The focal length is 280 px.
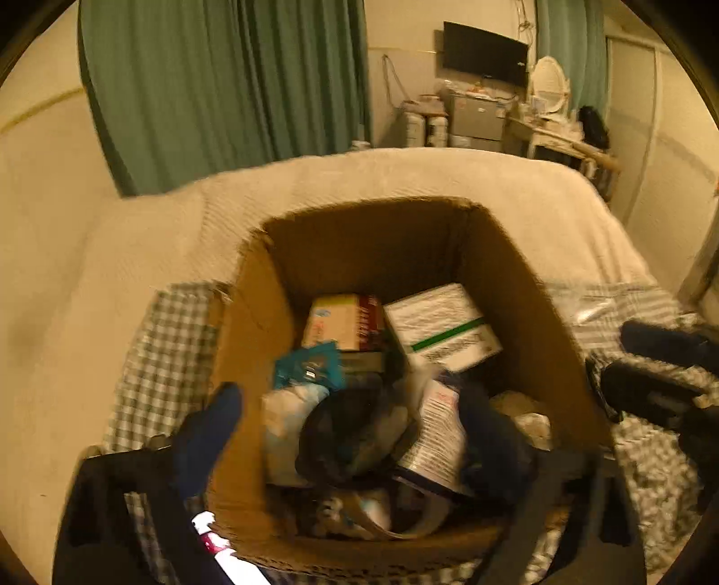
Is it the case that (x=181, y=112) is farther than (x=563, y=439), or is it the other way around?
(x=181, y=112)

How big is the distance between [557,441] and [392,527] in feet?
0.409

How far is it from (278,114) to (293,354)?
222.9 cm

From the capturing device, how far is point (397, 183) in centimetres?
43.6

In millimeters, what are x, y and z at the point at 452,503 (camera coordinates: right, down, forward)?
(66, 125, 136)

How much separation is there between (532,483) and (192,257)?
0.472 m

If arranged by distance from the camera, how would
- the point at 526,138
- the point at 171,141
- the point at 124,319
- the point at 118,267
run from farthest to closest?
the point at 526,138 > the point at 171,141 > the point at 118,267 > the point at 124,319

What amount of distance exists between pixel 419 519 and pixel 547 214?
1.734 ft

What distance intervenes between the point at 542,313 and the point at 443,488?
0.435 ft

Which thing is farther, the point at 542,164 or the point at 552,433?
the point at 542,164

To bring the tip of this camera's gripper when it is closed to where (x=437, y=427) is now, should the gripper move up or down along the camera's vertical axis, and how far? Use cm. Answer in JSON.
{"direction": "down", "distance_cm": 3.8}

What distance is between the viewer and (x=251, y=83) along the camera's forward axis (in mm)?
1477

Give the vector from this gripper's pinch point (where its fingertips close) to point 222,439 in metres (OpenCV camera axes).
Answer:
(-0.046, 0.013, -0.045)

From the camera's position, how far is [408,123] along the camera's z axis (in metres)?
1.436

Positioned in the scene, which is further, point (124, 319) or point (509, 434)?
point (124, 319)

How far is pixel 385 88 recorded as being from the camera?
1.562 metres

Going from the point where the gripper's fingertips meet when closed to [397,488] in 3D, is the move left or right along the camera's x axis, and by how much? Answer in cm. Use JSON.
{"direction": "right", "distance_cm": 3.1}

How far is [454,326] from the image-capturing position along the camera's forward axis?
0.690ft

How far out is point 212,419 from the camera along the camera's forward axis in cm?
8.3

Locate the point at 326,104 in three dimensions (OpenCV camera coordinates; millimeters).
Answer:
(-176, -1564, 1711)

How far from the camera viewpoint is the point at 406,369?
7.73 inches

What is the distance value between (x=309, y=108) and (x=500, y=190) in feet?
6.423

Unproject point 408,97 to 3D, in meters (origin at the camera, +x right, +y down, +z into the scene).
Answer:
(0.441, -1.560, 1.590)

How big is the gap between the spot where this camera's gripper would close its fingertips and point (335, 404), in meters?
0.044

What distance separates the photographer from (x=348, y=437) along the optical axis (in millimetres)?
153

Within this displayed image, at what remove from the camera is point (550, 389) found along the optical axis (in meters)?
0.147

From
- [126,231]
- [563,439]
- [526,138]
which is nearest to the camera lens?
[563,439]
